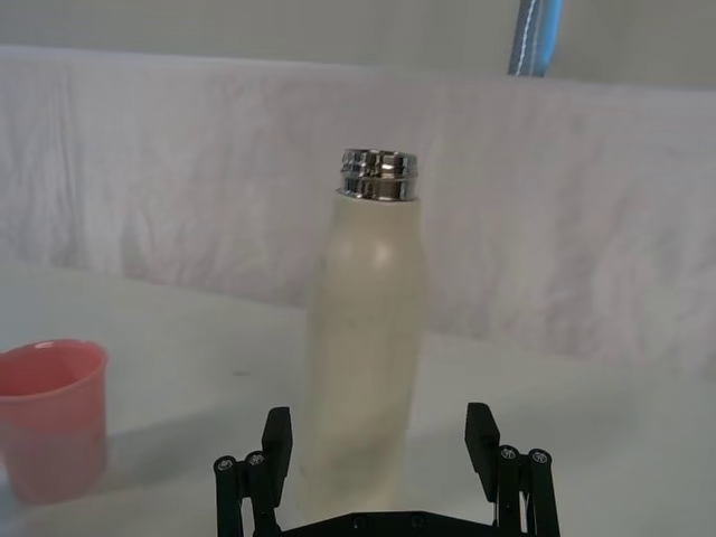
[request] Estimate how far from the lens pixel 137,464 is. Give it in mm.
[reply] It's 308 mm away.
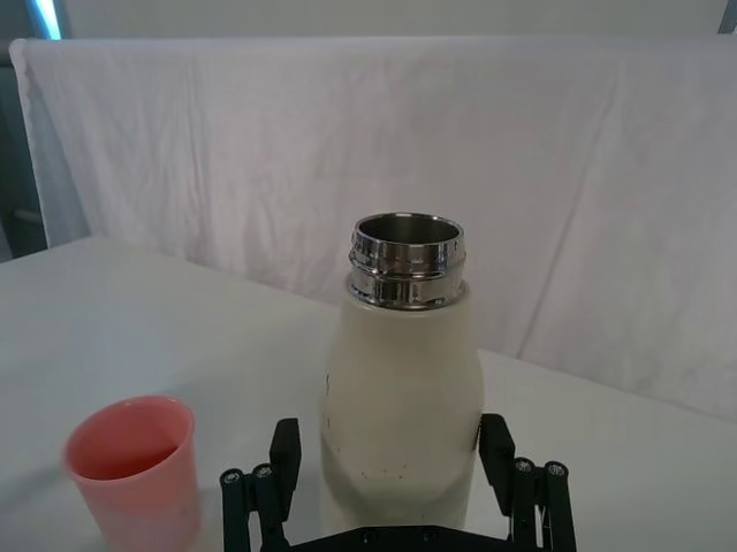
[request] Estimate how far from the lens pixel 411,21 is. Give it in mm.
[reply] It's 719 mm away.
